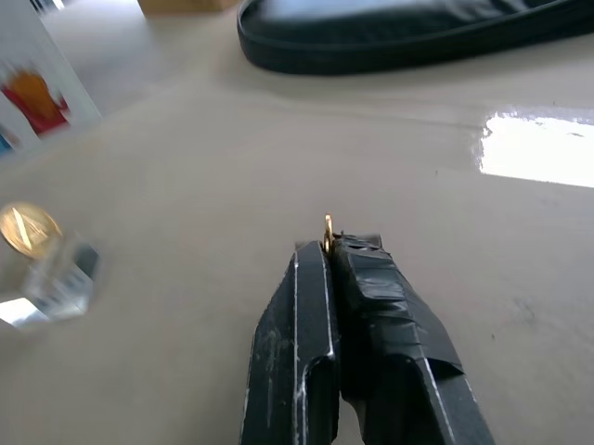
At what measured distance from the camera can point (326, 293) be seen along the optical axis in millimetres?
70

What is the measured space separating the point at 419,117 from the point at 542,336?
0.439ft

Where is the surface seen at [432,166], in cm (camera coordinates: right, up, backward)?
(6.7, 2.7, -16.9)

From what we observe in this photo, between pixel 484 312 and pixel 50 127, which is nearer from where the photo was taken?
pixel 484 312

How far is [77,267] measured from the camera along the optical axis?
0.151 m

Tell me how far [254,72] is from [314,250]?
0.812 ft

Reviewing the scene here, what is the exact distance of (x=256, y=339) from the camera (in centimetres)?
6.7

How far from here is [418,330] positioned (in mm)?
61

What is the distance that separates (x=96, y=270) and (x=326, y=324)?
0.437 ft

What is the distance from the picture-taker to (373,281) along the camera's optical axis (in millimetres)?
70

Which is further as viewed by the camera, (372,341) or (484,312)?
(484,312)

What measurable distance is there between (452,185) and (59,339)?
0.169 meters

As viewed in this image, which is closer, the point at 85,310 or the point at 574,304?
the point at 574,304

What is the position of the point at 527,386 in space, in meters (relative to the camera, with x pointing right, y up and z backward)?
(0.064, -0.043, -0.095)

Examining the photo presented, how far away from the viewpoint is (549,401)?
0.092 metres

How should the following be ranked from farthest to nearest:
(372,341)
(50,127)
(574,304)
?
(50,127) > (574,304) > (372,341)

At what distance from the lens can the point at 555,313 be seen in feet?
0.355

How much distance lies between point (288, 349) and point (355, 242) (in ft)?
0.114

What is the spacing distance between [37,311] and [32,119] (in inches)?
6.47

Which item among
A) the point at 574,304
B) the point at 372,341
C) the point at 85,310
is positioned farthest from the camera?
the point at 85,310

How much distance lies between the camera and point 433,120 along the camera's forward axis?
7.75 inches

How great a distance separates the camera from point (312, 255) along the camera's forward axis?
0.274ft

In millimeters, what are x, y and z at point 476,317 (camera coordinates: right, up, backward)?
(58, -29, -111)
